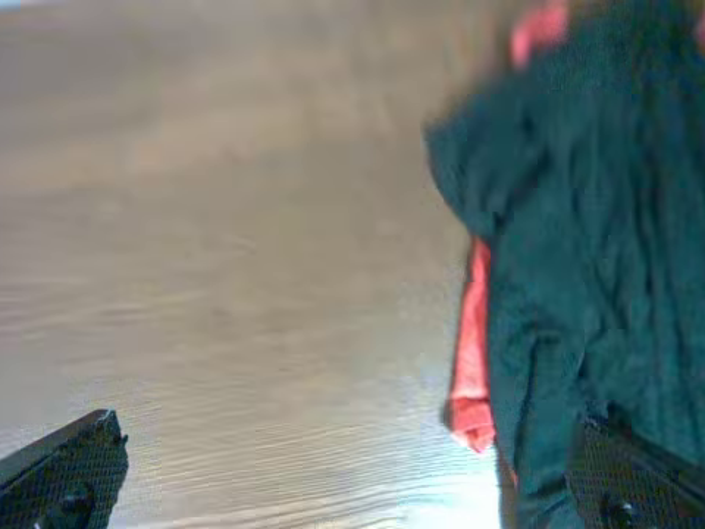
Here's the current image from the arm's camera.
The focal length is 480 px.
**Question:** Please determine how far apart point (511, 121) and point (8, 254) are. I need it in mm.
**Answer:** 373

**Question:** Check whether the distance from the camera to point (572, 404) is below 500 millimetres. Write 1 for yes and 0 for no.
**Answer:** 1

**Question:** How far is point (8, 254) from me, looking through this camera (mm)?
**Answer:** 333

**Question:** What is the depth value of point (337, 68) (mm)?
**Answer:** 354

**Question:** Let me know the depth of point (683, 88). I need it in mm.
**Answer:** 347

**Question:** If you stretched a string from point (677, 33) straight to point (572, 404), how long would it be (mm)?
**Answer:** 283

